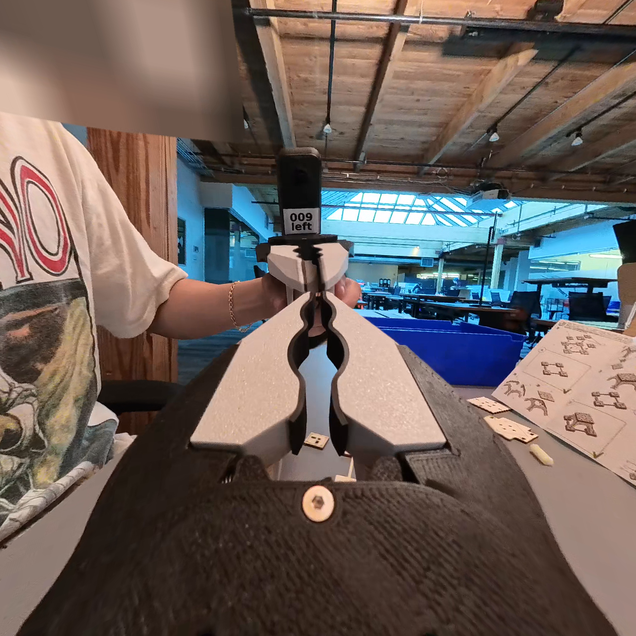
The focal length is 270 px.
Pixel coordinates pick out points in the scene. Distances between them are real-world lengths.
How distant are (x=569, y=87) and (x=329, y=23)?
2907 millimetres

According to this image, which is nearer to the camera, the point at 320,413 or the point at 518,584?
the point at 518,584

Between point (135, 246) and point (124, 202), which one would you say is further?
point (124, 202)

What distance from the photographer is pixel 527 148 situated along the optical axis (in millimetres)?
3993

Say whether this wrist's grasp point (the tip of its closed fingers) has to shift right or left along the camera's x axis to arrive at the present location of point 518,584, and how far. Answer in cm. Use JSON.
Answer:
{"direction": "right", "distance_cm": 3.1}

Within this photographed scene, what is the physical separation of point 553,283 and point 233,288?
5.89 meters

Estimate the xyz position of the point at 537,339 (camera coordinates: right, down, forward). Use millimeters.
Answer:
(2826, 275, 3431)

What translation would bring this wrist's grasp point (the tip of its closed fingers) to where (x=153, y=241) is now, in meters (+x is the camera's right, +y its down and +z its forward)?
(-0.500, -0.219, 0.659)

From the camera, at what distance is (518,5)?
2.33 m

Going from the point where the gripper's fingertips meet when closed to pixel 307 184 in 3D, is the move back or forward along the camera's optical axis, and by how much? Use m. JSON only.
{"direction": "forward", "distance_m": 0.116}

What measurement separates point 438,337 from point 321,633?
501 millimetres

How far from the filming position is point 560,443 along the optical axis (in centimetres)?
32.4

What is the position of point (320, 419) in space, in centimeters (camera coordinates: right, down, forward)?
(0.3, 13.2, 34.7)

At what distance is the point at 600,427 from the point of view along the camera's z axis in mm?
300

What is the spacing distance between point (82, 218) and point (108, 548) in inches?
13.66

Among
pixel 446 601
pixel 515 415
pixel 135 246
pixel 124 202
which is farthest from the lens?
pixel 124 202

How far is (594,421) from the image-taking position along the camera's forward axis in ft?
1.01

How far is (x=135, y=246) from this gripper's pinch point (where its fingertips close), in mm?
336

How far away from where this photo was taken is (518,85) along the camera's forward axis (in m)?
3.15

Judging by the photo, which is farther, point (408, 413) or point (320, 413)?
point (320, 413)

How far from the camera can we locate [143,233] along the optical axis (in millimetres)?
789

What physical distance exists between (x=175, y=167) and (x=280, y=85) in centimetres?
304.8

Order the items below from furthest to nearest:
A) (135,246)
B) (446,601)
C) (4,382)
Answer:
(135,246) → (4,382) → (446,601)

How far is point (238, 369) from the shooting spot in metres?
0.08

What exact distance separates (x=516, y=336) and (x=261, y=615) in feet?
2.03

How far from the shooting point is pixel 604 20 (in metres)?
2.36

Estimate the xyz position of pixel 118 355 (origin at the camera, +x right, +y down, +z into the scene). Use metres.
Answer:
(-0.613, 0.116, 0.820)
